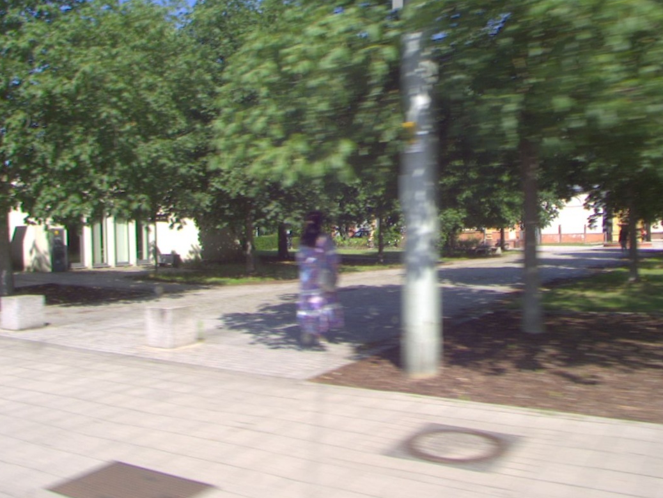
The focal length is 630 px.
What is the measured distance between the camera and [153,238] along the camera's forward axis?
2690 cm

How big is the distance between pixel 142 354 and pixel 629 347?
5934mm

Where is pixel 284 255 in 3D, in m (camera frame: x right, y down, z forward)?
(-0.61, 0.09, 8.26)

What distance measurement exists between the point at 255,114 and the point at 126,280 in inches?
523

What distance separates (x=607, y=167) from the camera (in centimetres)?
482

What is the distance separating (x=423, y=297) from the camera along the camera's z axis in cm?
1349

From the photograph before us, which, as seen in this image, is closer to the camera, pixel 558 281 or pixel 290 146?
pixel 290 146

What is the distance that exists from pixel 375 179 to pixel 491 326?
8.86 ft

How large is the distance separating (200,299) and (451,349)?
769 cm

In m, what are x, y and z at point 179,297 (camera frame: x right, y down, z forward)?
(-3.44, 1.07, 14.41)

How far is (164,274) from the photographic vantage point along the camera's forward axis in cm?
2144

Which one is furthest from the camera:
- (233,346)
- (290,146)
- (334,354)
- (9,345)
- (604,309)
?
(604,309)

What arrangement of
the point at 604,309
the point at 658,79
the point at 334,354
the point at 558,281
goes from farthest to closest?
the point at 558,281, the point at 604,309, the point at 334,354, the point at 658,79

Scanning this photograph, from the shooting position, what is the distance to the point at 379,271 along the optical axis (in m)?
6.55

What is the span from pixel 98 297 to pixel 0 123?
4509 mm

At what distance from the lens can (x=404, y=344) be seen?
791 cm

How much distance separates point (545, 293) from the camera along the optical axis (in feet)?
44.6

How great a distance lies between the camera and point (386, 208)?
6601mm

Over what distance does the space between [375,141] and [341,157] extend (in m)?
1.26

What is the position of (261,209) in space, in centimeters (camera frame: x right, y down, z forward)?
(-206, -113, 1869)

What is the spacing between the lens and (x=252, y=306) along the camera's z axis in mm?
12189

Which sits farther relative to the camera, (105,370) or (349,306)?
(349,306)
